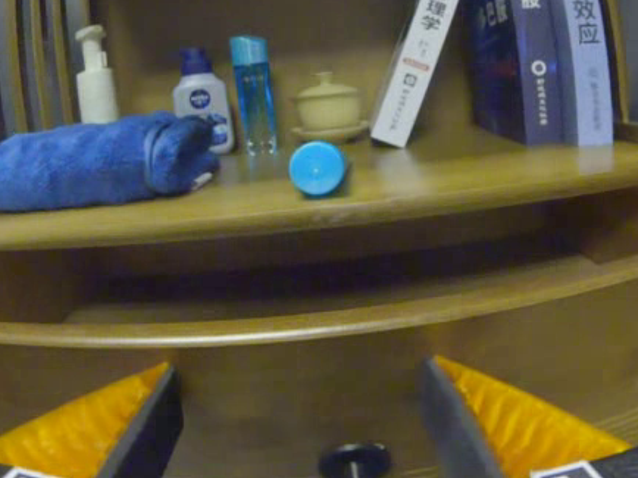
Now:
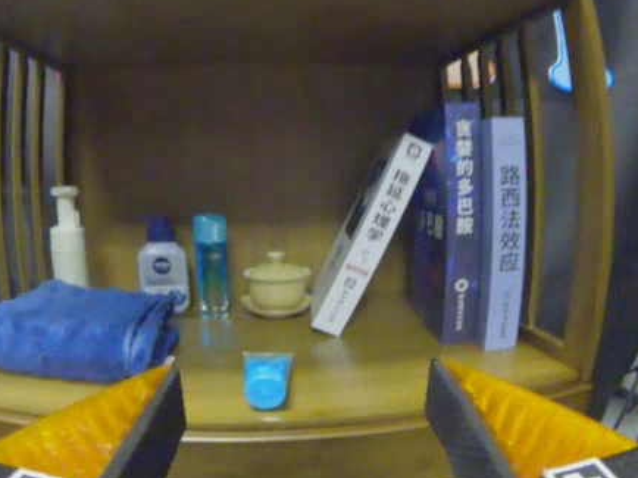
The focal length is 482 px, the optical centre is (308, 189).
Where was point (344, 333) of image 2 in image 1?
[410, 143]
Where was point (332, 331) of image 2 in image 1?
[396, 141]
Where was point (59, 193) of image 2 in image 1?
[83, 35]
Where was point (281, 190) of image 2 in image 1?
[325, 20]
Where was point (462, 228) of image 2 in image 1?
[528, 2]
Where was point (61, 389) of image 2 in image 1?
[73, 216]
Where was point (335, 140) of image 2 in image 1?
out of view
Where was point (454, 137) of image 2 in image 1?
out of view
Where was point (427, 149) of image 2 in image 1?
out of view
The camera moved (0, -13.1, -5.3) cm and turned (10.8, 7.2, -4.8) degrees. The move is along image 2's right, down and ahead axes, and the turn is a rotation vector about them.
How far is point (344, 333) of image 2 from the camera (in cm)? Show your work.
Same point in image 1: (410, 143)
Lens distortion: too large to triangulate
Estimated depth: about 49.6 cm
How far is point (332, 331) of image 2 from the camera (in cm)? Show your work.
Same point in image 1: (396, 141)
Lens distortion: too large to triangulate
Estimated depth: about 48.5 cm
